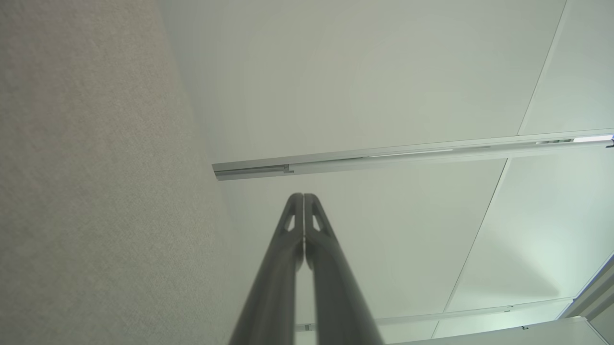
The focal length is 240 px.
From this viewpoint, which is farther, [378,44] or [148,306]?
[378,44]

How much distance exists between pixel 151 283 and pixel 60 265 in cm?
9.5

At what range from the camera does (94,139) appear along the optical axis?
7.13 inches

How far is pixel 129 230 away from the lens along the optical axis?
20.6cm

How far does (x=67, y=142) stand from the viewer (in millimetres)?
160

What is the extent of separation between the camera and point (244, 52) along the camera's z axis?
48.5cm

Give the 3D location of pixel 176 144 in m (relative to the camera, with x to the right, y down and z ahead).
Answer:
(-0.165, -0.029, 0.300)

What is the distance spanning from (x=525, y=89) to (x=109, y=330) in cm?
81.1

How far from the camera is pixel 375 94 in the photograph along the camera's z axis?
54.0 centimetres

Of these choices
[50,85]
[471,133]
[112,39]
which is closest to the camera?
[50,85]

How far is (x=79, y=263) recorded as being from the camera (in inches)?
6.28

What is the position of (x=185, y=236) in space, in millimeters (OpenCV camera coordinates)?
(-151, 88, 296)

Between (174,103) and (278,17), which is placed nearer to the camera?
(174,103)

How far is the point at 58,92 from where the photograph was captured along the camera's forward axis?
15.6 cm

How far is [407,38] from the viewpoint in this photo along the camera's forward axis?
480 mm

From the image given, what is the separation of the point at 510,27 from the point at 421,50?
0.604 feet

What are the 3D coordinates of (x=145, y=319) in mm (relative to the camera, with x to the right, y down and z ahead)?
(-149, 142, 214)

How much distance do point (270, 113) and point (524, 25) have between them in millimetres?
566

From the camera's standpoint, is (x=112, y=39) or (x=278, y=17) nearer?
(x=112, y=39)

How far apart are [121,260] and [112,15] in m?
0.225

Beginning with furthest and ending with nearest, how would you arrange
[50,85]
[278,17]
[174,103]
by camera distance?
[278,17] > [174,103] > [50,85]

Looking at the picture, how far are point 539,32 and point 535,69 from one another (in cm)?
7.7

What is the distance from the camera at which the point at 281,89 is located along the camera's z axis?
1.711ft
